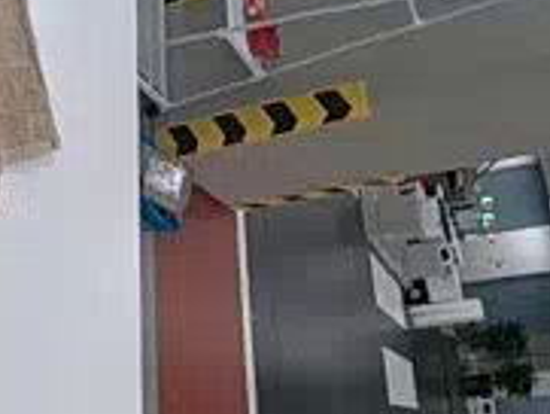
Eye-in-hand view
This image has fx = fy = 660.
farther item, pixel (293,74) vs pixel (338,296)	Pixel (338,296).
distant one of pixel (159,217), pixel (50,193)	Pixel (159,217).
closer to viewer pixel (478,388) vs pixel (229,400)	Pixel (229,400).
